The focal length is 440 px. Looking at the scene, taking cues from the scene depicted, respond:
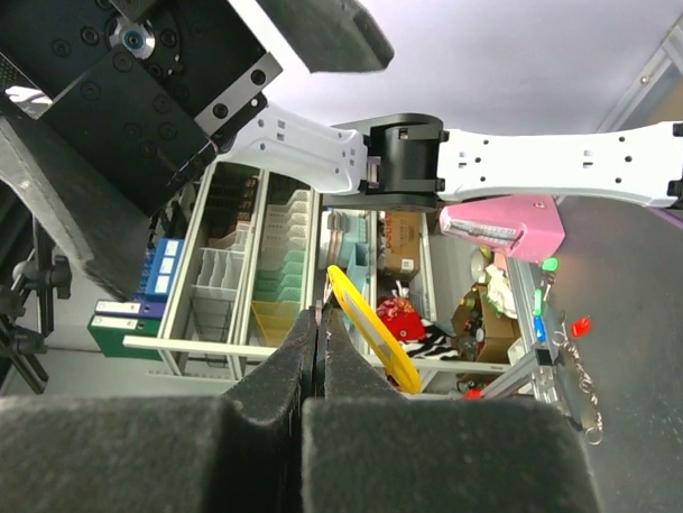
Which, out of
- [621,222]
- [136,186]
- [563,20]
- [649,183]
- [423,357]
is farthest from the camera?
[423,357]

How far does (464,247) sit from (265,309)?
1436mm

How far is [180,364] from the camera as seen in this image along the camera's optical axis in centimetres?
217.3

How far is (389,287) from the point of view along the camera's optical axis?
7.570 ft

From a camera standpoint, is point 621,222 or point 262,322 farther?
point 262,322

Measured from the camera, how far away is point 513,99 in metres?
0.665

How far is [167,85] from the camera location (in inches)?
6.72

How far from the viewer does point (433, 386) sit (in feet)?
7.460

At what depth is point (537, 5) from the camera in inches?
21.48

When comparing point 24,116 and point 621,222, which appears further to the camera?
point 621,222

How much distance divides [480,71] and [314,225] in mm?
1867

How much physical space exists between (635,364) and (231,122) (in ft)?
2.025

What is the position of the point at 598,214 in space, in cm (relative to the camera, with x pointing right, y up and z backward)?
(39.9, 6.5, -68.0)

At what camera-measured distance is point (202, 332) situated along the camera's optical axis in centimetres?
216.5

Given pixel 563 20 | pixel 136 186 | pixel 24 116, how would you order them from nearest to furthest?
pixel 24 116 → pixel 136 186 → pixel 563 20

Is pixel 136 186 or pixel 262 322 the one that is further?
pixel 262 322

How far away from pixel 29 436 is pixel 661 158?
43.5cm

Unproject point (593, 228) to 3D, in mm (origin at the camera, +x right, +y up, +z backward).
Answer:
(396, 44, -686)

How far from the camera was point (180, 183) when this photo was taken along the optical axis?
170 millimetres

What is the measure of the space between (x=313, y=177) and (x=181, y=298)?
1.844m

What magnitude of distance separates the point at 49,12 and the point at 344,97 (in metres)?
0.557

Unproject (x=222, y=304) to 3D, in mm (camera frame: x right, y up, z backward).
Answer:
(-599, -243, -2217)

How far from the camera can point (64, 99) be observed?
5.88 inches
